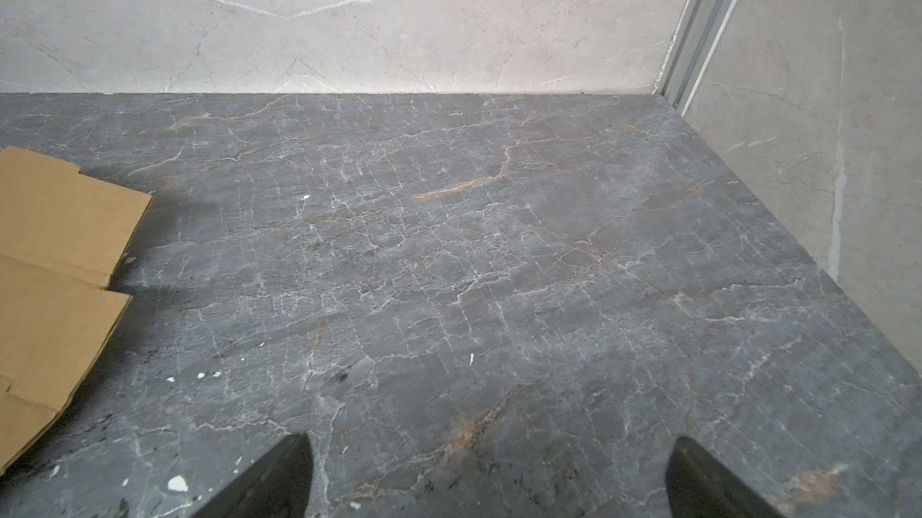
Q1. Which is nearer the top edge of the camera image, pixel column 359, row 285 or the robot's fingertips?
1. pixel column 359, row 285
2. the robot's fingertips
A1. 1. pixel column 359, row 285

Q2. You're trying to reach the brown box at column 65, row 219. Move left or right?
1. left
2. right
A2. 1. left

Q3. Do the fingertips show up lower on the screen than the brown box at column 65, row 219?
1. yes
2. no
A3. 1. yes

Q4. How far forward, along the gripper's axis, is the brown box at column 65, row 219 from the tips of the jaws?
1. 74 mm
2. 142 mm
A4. 2. 142 mm

